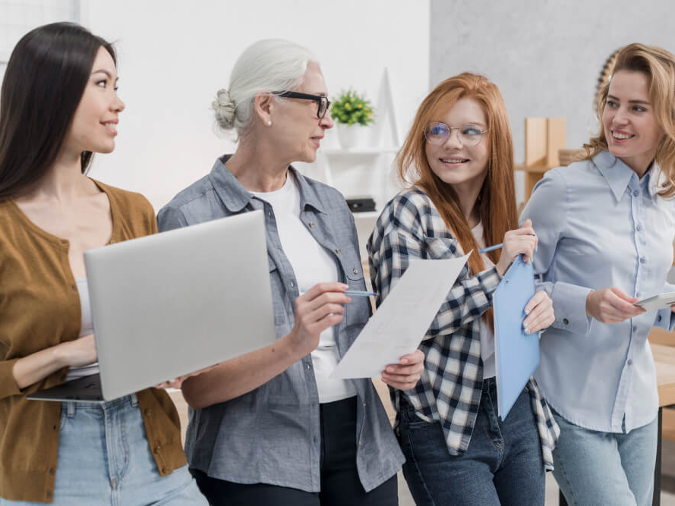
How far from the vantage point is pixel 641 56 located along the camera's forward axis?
171 centimetres

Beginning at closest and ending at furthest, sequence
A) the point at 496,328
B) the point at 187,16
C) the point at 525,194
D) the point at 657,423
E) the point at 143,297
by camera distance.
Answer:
the point at 143,297 → the point at 496,328 → the point at 657,423 → the point at 187,16 → the point at 525,194

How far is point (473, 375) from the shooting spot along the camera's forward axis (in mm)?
1474

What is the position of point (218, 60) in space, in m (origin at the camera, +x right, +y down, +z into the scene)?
(-0.58, -0.93, 3.69)

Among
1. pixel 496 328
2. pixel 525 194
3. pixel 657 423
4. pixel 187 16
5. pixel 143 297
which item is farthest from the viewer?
pixel 525 194

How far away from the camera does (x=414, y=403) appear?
148 centimetres

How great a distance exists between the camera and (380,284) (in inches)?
58.9

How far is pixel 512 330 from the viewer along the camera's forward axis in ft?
4.69

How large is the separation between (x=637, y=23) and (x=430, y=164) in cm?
476

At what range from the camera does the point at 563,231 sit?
1.75 meters

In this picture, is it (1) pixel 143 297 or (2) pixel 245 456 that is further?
(2) pixel 245 456

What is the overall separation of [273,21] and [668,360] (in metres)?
2.47

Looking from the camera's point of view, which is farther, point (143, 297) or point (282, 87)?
point (282, 87)

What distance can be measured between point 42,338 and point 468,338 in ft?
2.56

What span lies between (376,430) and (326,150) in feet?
8.79

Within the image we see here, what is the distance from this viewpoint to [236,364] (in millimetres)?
1371

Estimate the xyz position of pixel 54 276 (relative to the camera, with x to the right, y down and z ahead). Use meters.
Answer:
(-0.45, 0.04, 1.22)

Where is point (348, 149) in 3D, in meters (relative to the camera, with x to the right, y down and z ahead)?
(0.06, -0.54, 4.01)

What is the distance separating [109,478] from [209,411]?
250 mm

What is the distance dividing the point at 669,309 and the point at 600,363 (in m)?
0.25

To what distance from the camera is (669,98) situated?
1.70m

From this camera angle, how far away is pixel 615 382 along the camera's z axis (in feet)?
5.70
